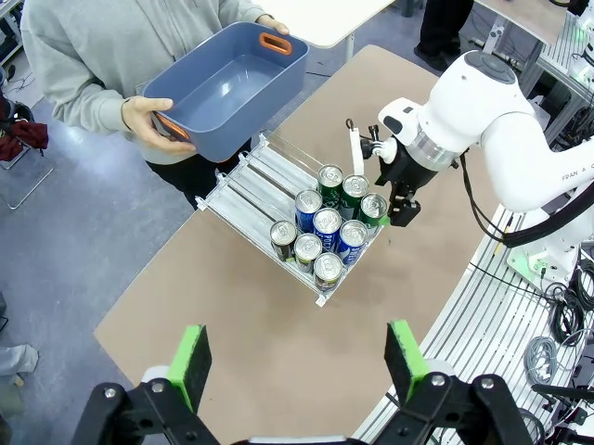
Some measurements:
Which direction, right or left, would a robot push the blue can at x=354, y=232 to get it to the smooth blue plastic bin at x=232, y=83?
left
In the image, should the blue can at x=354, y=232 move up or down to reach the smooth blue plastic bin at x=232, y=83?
up
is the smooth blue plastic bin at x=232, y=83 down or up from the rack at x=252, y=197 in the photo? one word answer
up
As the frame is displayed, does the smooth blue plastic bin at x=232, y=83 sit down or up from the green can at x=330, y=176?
up
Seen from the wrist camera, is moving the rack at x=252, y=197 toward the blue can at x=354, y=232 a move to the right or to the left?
right
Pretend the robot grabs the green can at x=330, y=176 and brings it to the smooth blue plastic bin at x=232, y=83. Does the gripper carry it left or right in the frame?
left
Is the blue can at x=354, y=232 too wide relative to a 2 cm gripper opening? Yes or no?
Yes
